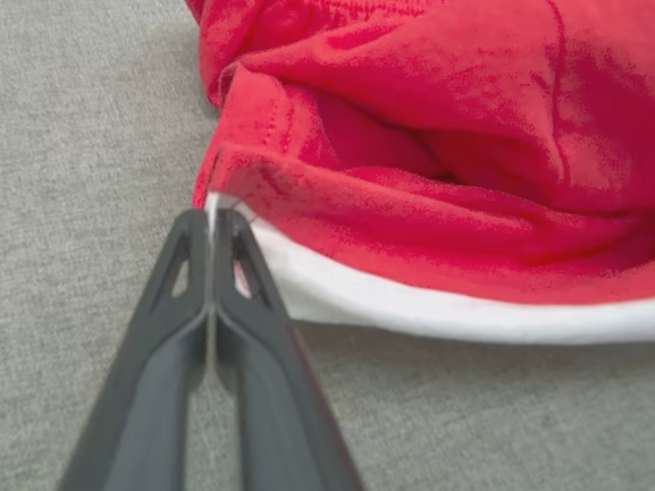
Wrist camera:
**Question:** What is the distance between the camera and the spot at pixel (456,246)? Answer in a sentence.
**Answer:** From the lens, the spot at pixel (456,246) is about 14.0 cm away.

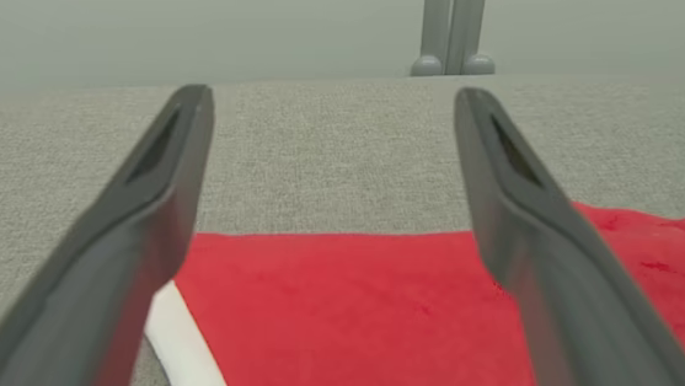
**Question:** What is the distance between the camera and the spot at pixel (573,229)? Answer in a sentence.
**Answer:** From the lens, the spot at pixel (573,229) is about 8.2 cm away.

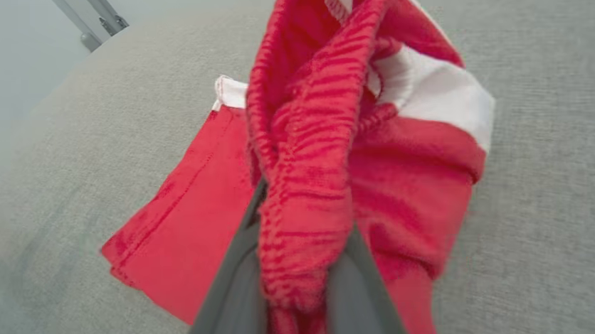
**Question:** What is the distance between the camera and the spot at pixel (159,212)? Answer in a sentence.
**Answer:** From the lens, the spot at pixel (159,212) is about 24.4 cm away.

